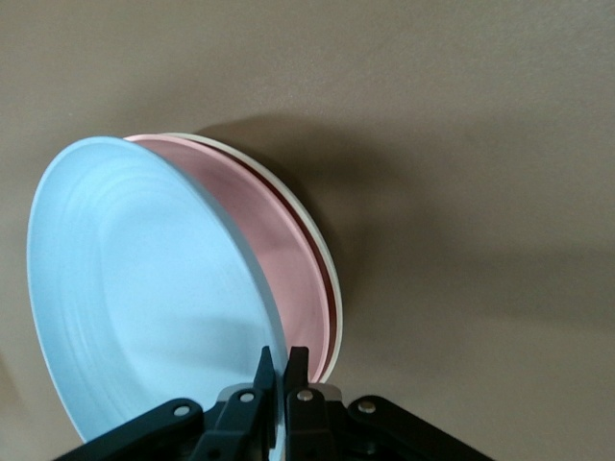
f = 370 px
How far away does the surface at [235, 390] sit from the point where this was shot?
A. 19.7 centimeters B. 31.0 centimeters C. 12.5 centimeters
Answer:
C
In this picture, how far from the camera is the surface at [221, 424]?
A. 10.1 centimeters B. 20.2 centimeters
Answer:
A
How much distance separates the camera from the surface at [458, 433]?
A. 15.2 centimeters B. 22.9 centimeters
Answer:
B
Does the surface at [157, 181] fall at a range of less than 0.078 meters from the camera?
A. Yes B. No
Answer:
B
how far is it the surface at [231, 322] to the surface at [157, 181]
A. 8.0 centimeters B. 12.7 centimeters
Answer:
A
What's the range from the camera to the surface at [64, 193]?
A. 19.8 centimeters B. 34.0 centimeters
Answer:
A
